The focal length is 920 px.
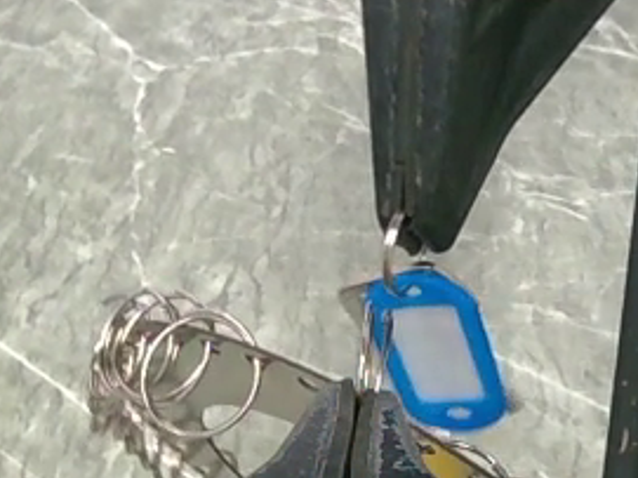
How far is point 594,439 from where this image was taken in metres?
0.388

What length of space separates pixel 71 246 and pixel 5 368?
3.32 inches

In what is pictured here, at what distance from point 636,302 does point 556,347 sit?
1.97 inches

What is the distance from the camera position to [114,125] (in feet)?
1.972

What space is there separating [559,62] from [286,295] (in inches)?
12.29

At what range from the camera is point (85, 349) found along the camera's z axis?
47.6 centimetres

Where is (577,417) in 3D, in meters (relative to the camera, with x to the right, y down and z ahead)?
(0.115, 0.079, 0.396)

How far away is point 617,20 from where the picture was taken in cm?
58.9

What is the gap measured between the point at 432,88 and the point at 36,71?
55.7 cm

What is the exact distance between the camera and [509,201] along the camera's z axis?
49.5cm

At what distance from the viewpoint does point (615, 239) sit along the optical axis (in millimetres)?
463

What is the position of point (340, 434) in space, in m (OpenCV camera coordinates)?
(0.003, 0.025, 0.118)

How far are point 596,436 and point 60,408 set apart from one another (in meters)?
0.254

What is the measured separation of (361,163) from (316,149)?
1.27 inches

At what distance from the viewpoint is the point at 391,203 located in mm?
159

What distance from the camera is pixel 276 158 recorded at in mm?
552

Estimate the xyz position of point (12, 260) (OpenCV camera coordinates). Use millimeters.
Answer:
(-170, 13, 532)

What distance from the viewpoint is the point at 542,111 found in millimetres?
539
